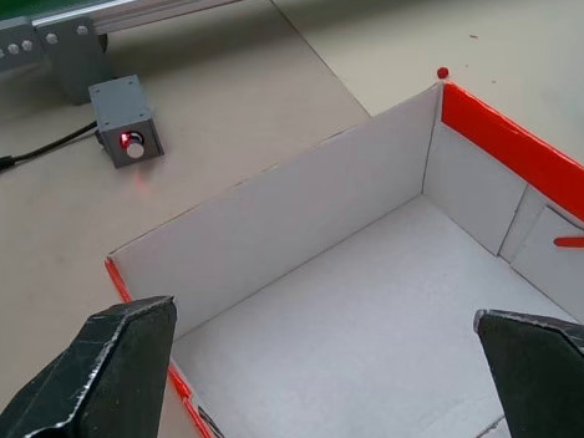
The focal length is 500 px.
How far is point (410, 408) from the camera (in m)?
0.25
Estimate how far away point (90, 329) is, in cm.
7.4
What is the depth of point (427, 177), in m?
0.31
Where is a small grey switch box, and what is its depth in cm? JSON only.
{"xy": [126, 126], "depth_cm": 33.9}
